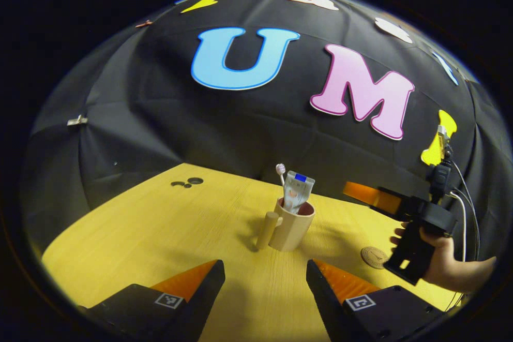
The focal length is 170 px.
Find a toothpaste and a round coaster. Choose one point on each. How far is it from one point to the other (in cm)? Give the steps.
Toothpaste: at (299, 184), depth ~ 26.4 cm
Round coaster: at (373, 255), depth ~ 32.0 cm
Gap in the image plane ~ 28.5 cm
Depth gap = 32.0 - 26.4 = 5.6 cm
Total distance = sqrt(gap in the image plane**2 + depth gap**2) = sqrt(28.5**2 + 5.6**2) = 29.0 cm
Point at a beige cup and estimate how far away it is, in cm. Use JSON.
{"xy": [285, 228], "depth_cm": 27.9}
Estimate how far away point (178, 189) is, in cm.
43.1
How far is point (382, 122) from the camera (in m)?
0.396
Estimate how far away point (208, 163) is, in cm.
60.6
